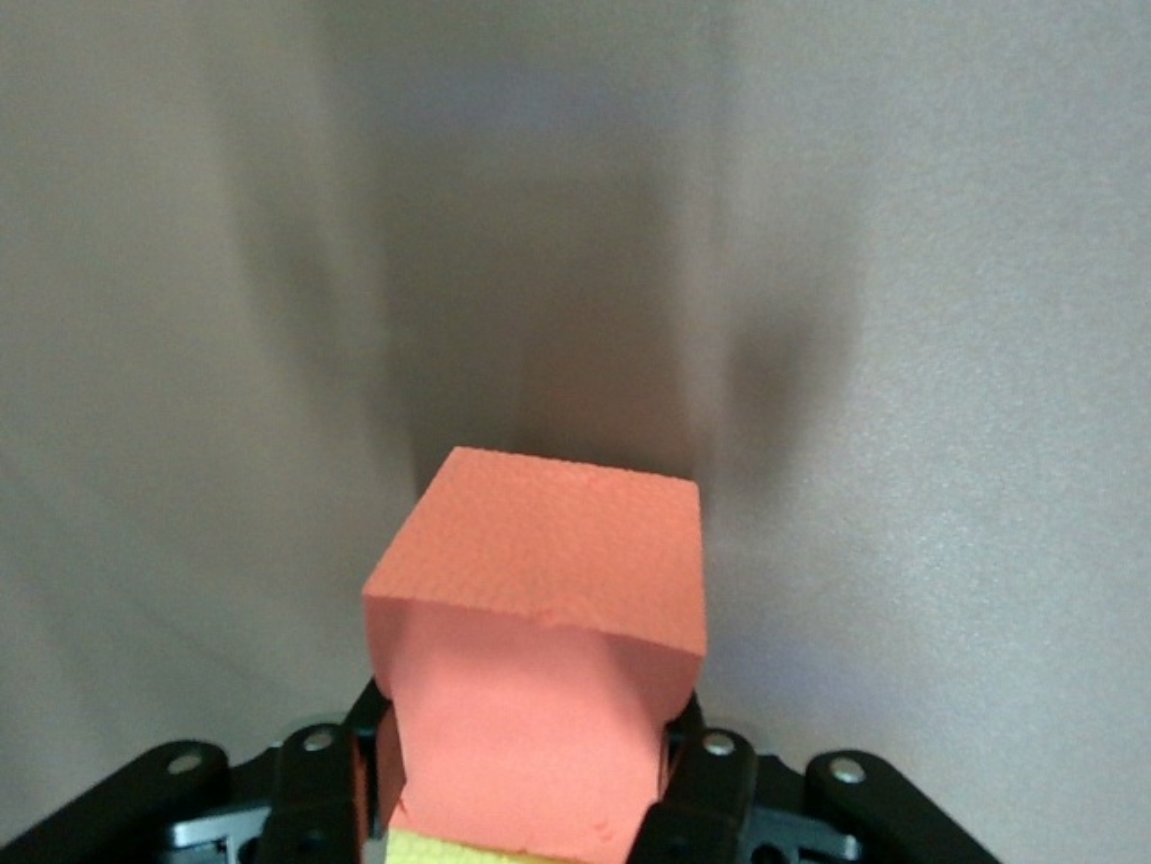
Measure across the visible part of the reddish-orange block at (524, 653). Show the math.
Physical span ~ 5.8 cm
Endpoints: (367, 630), (694, 679)
Apparent span = sqrt((694 - 367)**2 + (679 - 630)**2) = 331 px
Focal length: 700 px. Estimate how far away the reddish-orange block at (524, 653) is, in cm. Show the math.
Distance from the camera = focal length * physical span / apparent span = 700 * 5.8 / 331 = 12.3 cm
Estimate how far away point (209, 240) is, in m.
0.18
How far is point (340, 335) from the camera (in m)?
0.18
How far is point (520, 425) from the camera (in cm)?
17.6
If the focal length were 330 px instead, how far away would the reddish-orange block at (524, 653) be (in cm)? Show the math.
Distance from the camera = focal length * physical span / apparent span = 330 * 5.8 / 331 = 5.8 cm
